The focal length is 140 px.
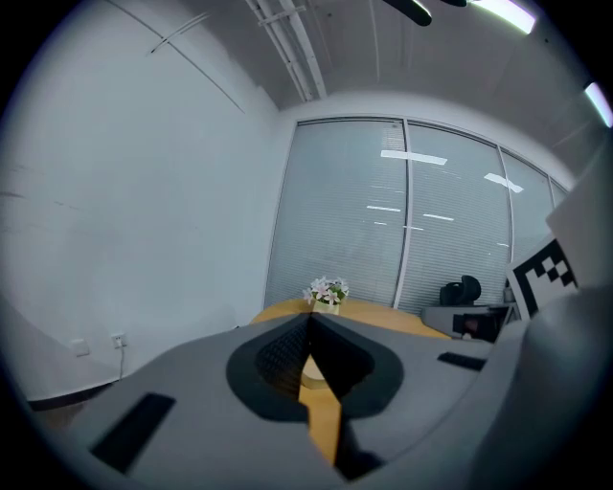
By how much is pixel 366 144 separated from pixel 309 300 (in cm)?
131.1

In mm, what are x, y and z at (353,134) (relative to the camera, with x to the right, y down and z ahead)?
(424, -1007, 1086)

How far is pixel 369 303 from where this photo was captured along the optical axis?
905 mm

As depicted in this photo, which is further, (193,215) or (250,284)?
(250,284)

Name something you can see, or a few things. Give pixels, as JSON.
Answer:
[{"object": "container", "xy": [311, 374]}]

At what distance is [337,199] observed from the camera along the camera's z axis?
1105mm

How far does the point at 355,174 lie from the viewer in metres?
1.071

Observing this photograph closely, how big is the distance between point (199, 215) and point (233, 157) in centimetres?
52.2

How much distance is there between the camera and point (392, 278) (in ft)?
3.127

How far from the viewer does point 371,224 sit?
102.2 cm

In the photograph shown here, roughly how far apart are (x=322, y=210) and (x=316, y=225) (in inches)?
5.23

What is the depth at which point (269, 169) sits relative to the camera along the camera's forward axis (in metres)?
1.279

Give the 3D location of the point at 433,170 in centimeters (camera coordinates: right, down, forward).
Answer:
(102.5, -60.7, 87.1)

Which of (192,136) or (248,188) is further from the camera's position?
(248,188)

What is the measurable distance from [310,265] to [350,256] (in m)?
0.314

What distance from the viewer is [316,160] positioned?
1.174 m

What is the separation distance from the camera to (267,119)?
46.07 inches

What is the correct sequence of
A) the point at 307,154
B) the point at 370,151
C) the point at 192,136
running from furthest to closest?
the point at 307,154
the point at 370,151
the point at 192,136
